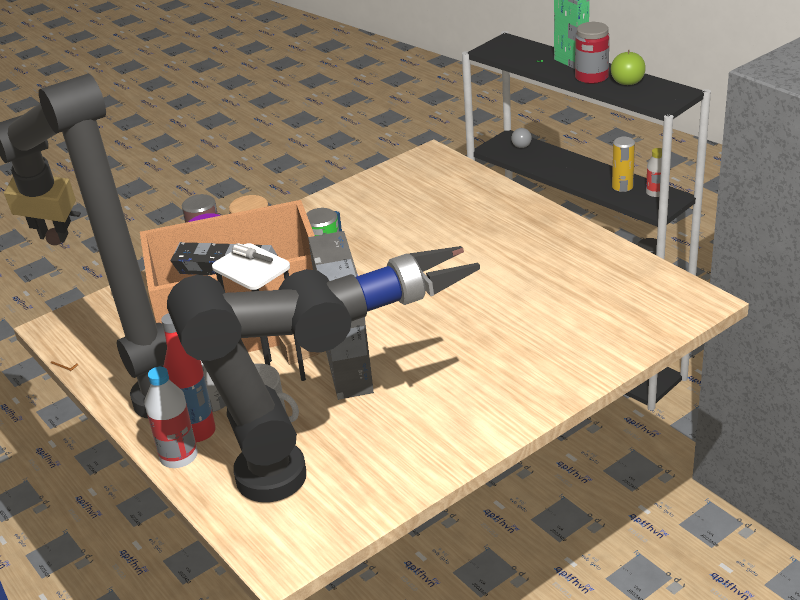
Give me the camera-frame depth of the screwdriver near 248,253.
6.3 ft
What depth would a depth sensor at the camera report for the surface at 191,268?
7.0 ft
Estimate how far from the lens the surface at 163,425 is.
6.0 ft
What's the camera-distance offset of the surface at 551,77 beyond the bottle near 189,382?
3.4 ft
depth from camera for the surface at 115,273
6.1 ft
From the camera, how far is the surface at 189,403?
6.2 ft
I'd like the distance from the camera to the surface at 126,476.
10.4 ft
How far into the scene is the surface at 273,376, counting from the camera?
6.4 ft
